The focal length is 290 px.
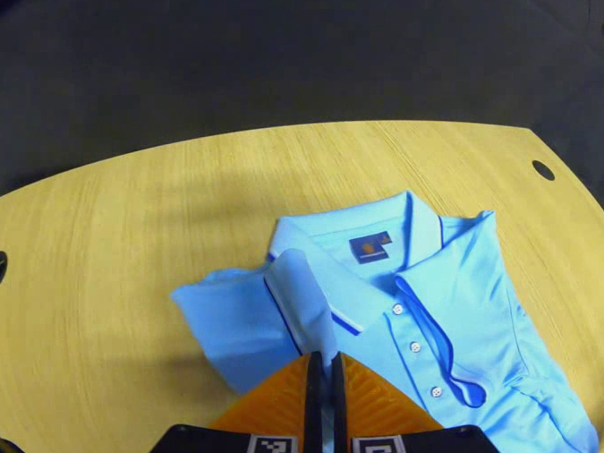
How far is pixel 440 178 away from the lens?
0.325m

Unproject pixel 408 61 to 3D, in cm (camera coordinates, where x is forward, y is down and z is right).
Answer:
(27.8, -23.2, 12.4)

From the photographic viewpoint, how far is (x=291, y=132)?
35.4cm

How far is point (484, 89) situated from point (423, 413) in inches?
19.06

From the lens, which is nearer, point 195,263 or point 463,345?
point 463,345

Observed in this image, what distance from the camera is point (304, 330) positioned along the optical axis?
0.503ft

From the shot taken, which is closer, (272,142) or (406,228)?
(406,228)

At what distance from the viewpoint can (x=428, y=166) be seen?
1.109 ft

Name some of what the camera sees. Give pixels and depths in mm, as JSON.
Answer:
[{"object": "wooden table", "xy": [93, 267], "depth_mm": 218}, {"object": "light blue polo shirt", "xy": [443, 329], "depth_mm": 190}]

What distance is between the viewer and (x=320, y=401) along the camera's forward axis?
0.303 feet

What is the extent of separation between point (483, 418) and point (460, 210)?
250 mm

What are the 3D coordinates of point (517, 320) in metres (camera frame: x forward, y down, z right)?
(0.196, 0.098, 0.199)

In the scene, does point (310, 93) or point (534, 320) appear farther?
point (310, 93)

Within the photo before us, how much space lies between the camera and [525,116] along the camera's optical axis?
42.2 centimetres

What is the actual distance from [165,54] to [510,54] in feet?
1.444

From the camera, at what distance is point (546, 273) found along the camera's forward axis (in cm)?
24.0

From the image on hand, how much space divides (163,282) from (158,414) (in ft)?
0.406

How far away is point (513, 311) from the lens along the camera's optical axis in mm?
203
